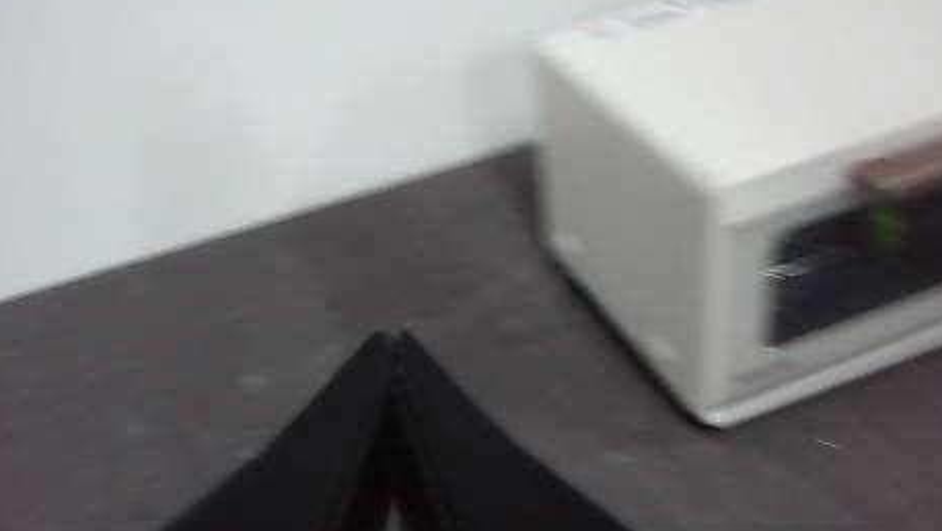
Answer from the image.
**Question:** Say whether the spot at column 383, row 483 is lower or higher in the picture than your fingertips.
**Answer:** lower

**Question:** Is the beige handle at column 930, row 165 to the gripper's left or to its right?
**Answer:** right

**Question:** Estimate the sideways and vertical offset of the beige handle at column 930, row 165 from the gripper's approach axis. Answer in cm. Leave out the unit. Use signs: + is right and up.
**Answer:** [27.4, -9.1]

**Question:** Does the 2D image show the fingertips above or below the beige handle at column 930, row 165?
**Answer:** below

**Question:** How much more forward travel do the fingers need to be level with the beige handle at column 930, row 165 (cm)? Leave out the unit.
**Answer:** 34.4

